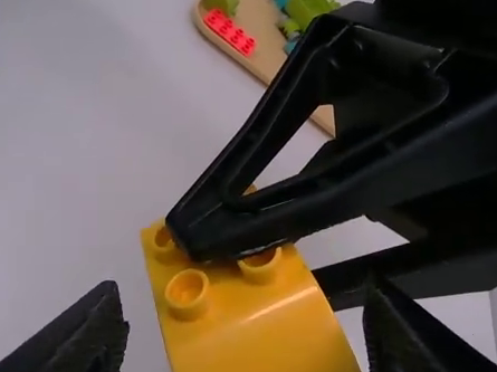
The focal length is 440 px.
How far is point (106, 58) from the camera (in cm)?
38.6
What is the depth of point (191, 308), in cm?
8.1
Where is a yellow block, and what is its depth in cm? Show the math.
Position in the image: (263, 351)
Endpoints: (162, 333), (324, 296)
Size in the image = √((324 − 162)² + (333 − 296)²) = 166 px
Physical size ≈ 3.1 cm
Distance from the camera = focal length × physical size / size in the image = 440 × 3.1 / 166 = 8.2 cm
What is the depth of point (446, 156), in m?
0.088
